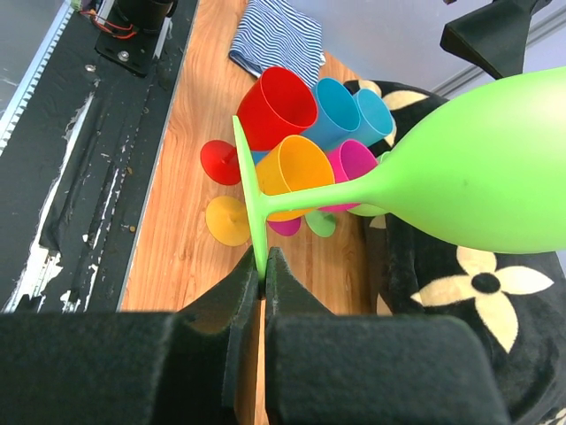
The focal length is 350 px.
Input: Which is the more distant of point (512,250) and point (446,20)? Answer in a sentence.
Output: Between point (512,250) and point (446,20), the one lying at greater depth is point (446,20).
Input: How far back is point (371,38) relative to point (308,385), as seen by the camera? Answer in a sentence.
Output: Taking point (308,385) as the reference, point (371,38) is farther away by 823 mm.
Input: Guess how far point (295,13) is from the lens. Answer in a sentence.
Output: The camera is separated from point (295,13) by 779 mm.
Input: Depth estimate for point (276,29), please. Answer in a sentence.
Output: The photo places point (276,29) at a depth of 713 mm.
